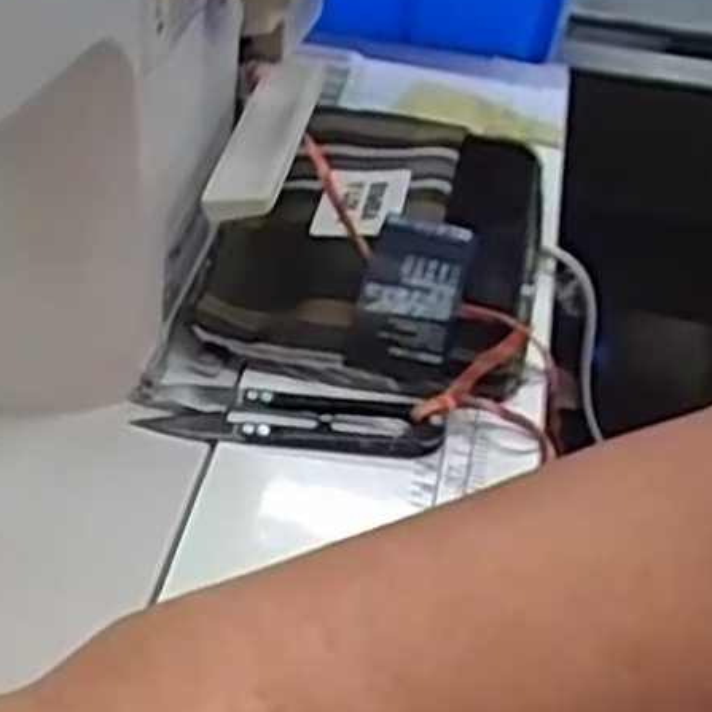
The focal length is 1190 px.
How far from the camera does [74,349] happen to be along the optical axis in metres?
0.393

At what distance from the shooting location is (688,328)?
4.494 ft

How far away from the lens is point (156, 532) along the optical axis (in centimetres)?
36.6

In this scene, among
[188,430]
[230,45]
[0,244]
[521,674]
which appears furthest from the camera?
[230,45]

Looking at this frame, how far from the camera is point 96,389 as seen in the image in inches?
15.96

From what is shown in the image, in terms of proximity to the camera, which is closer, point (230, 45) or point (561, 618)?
point (561, 618)

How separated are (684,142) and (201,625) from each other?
0.827 m

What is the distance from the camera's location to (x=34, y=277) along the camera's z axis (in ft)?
1.216

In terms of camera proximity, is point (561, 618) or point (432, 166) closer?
point (561, 618)

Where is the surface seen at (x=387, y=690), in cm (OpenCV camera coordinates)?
(0.7, 7.3, 25.8)

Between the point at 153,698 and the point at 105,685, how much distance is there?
12 millimetres

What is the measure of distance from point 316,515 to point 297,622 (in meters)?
0.137

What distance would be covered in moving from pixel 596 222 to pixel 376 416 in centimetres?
76.5

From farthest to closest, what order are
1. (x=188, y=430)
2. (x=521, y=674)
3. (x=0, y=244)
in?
(x=188, y=430), (x=0, y=244), (x=521, y=674)

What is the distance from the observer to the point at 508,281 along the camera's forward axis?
48.2cm

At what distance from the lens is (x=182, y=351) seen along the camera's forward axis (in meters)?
0.431

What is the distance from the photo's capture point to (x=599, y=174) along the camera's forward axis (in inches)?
40.23

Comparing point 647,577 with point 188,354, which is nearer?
point 647,577

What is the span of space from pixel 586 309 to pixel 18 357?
0.244m

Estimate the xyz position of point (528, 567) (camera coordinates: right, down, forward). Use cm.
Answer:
(4.1, 5.0, 28.3)

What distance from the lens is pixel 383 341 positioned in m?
0.426

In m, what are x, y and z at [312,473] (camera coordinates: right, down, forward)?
(-0.014, 0.039, 0.396)
